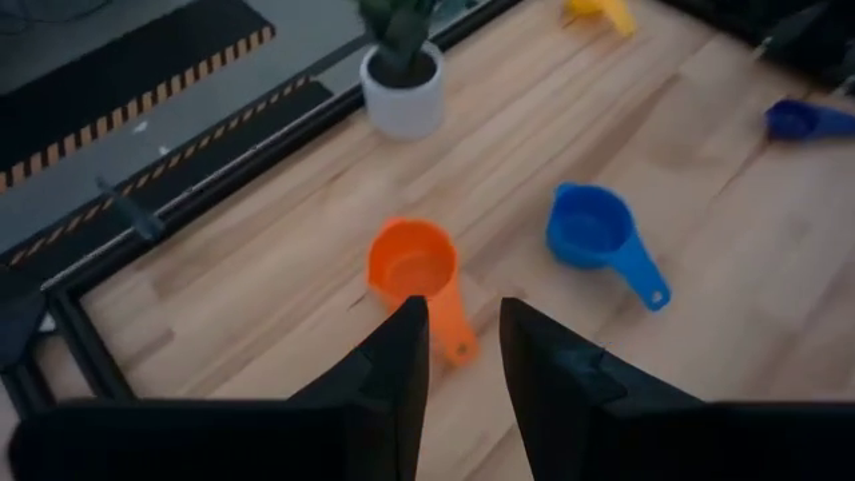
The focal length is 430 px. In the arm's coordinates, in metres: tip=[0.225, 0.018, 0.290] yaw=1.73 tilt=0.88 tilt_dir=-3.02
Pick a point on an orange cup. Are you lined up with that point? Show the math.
Orange cup: pixel (417, 269)
Where the gripper would land if lowered straight down: (427, 445)
Gap right in the image ≈ -0.012 m
Gap up in the image ≈ 0.157 m
Image right, in the arm's axes = (cos(yaw), sin(yaw)) = (cos(1.73), sin(1.73)) = (-0.159, 0.987)
Image up, in the arm's axes = (-sin(yaw), cos(yaw)) = (-0.987, -0.159)
Move = gap right × image right + gap up × image up = -0.012 × (-0.159, 0.987) + 0.157 × (-0.987, -0.159) = (-0.153, -0.037) m
New position = tip + move = (0.225, 0.018) + (-0.153, -0.037) = (0.072, -0.019) m
Distance to move = √((-0.153)² + (-0.037)²) = 0.157 m
Lined up (within 0.02 m)? 0.157 ≥ 0.02, so no
